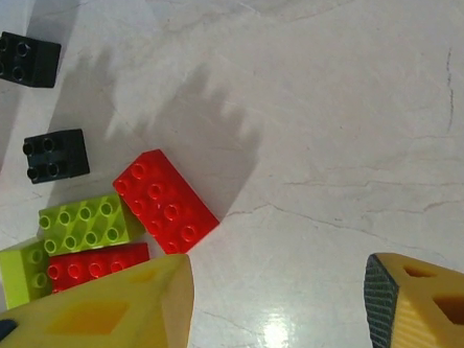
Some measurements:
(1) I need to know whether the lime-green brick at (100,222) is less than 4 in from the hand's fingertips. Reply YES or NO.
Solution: NO
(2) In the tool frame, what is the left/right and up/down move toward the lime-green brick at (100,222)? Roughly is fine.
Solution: left 11 cm; down 10 cm
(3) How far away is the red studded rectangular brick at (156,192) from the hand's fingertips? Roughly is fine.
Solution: 17 cm
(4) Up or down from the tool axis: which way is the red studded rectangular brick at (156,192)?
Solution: down
